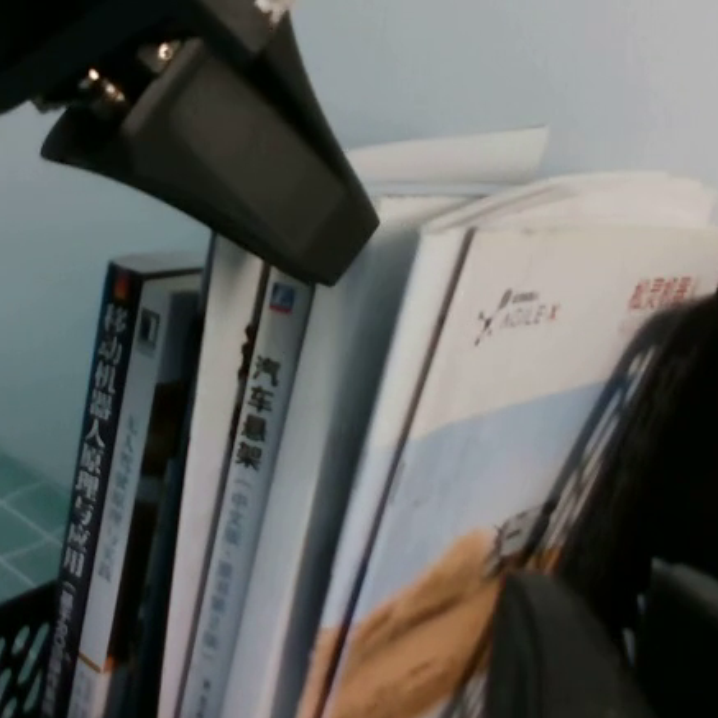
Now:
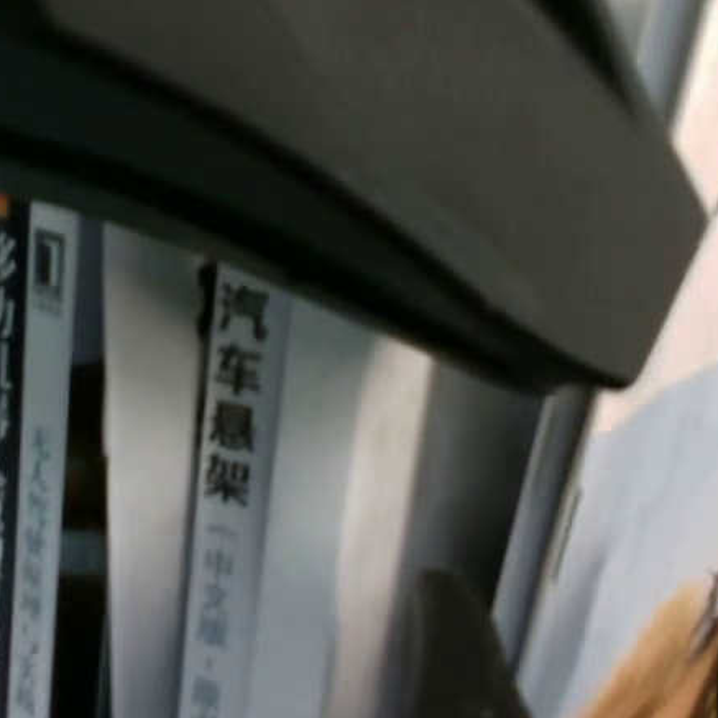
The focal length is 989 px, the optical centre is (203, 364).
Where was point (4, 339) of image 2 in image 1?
[114, 365]
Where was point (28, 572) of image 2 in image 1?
[115, 498]
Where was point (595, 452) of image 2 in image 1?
[413, 448]
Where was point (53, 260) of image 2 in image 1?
[152, 327]
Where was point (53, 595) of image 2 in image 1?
[130, 512]
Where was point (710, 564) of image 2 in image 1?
[494, 521]
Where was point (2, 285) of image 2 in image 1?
[116, 335]
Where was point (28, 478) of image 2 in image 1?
[122, 444]
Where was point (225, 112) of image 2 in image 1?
moved
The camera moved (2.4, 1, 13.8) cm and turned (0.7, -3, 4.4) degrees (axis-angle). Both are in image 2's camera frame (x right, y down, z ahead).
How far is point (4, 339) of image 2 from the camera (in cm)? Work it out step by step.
Same point in image 1: (114, 365)
Lens distortion: small
Without the rotation = (114, 365) rotated by (-0.7, 3, -4.4) degrees = (167, 382)
Disparity in x = 167 - 4 = 163 px
Pixels from centre = 167 - 203 = -36 px
Depth = (focal length * move right - pixels from centre * move ahead) / disparity = (989 * 2.4 - (-36) * 13.8) / 163 = (2373.6 - (-496.8)) / 163 = 2870.4 / 163 = 17.6 cm
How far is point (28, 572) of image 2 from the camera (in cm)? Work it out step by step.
Same point in image 1: (115, 498)
Lens distortion: small
Without the rotation = (115, 498) rotated by (-0.7, 3, -4.4) degrees = (178, 514)
Disparity in x = 178 - 28 = 150 px
Pixels from centre = 178 - 203 = -25 px
Depth = (focal length * move right - pixels from centre * move ahead) / disparity = (989 * 2.4 - (-25) * 13.8) / 150 = (2373.6 - (-345)) / 150 = 2718.6 / 150 = 18.1 cm
